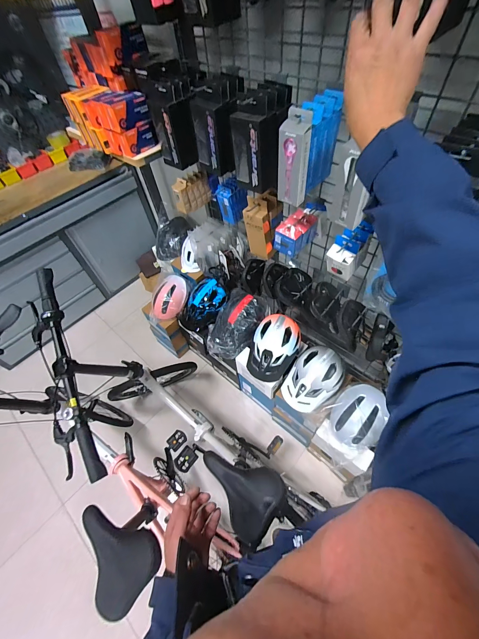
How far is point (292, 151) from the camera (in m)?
0.644
